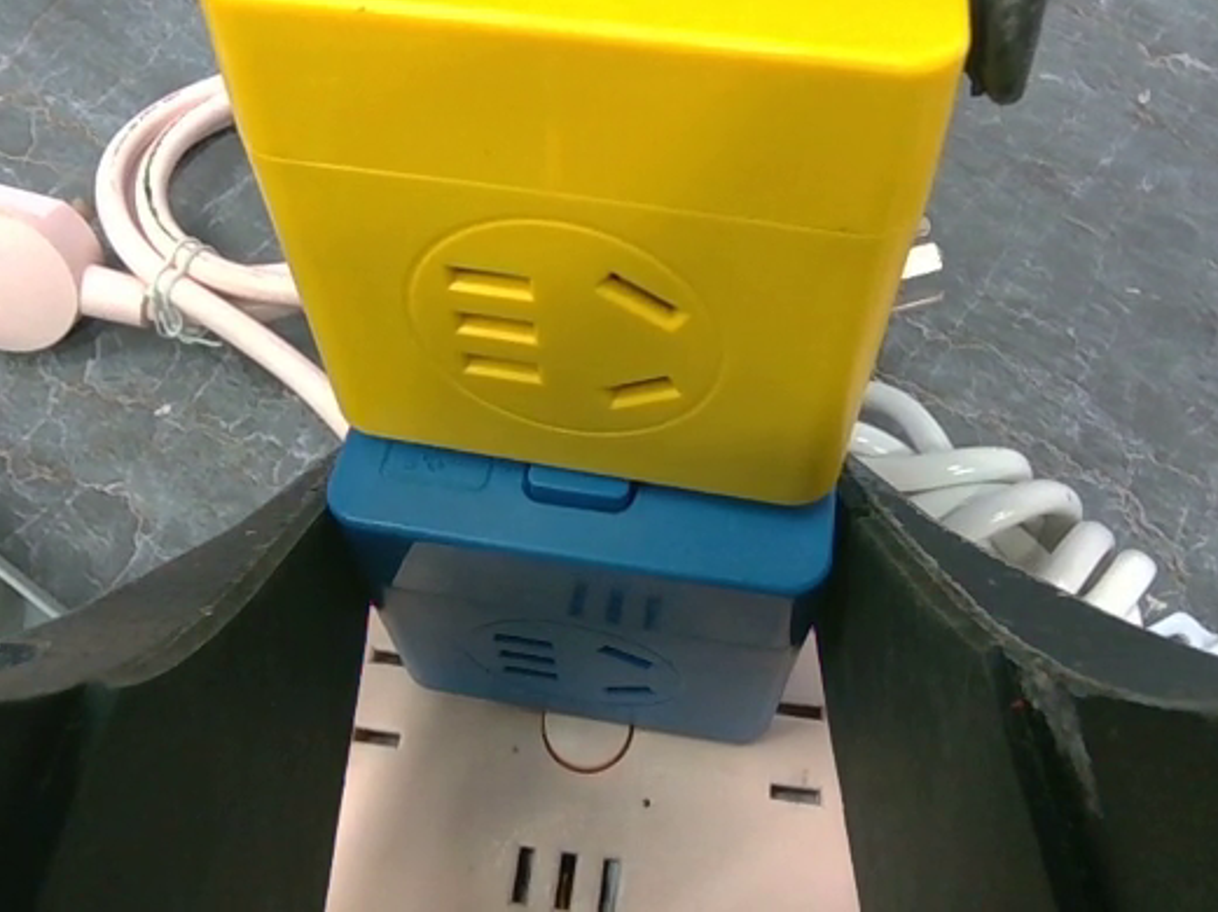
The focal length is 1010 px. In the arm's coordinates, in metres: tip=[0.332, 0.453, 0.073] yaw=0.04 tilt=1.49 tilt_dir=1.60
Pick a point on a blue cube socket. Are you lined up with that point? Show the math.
Blue cube socket: pixel (599, 588)
Where the gripper would land if lowered vertically: (592, 467)
Gap right in the picture: about 0.000 m
Gap up in the picture: about -0.027 m
Picture right, in the arm's axes = (cos(yaw), sin(yaw)) = (cos(0.04), sin(0.04)) = (0.999, 0.040)
Picture up, in the arm's axes = (-sin(yaw), cos(yaw)) = (-0.040, 0.999)
Move = gap right * picture right + gap up * picture up = 0.000 * (0.999, 0.040) + (-0.027) * (-0.040, 0.999) = (0.001, -0.027) m
Goal = tip + move = (0.332, 0.453) + (0.001, -0.027) = (0.333, 0.426) m
Distance to move = sqrt(0.001^2 + (-0.027)^2) = 0.027 m
Lined up (within 0.02 m)? 0.027 >= 0.02, so no
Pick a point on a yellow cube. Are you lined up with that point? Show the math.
Yellow cube: pixel (599, 188)
Where the gripper would land if lowered vertically: (592, 467)
Gap right in the picture: about -0.001 m
Gap up in the picture: about -0.015 m (measured parallel to the ground, though from here the point appears above the landing spot)
Picture right, in the arm's axes = (cos(yaw), sin(yaw)) = (cos(0.04), sin(0.04)) = (0.999, 0.040)
Picture up, in the arm's axes = (-sin(yaw), cos(yaw)) = (-0.040, 0.999)
Move = gap right * picture right + gap up * picture up = -0.001 * (0.999, 0.040) + (-0.015) * (-0.040, 0.999) = (0.000, -0.015) m
Goal = tip + move = (0.332, 0.453) + (0.000, -0.015) = (0.332, 0.438) m
Distance to move = sqrt(0.000^2 + (-0.015)^2) = 0.015 m
Lined up (within 0.02 m)? 0.015 < 0.02, so yes
